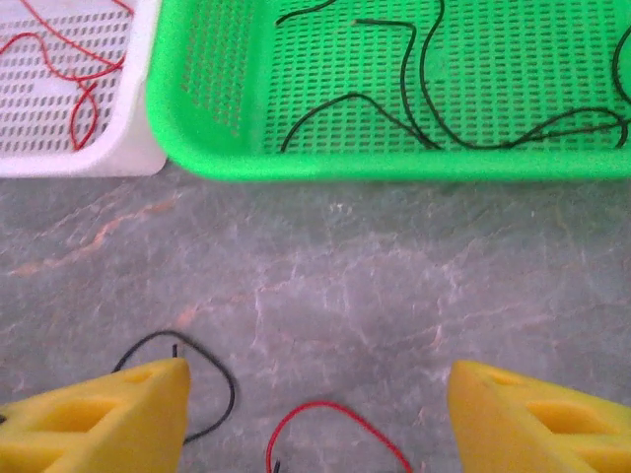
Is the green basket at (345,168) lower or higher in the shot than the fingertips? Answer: In the shot, the green basket at (345,168) appears higher than the fingertips.
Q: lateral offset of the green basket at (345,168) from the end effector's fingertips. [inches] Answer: Maybe 0.5 inches right.
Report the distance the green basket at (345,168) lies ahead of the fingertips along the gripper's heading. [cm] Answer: 13.5 centimetres or so.
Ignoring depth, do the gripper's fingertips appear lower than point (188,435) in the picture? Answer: No.
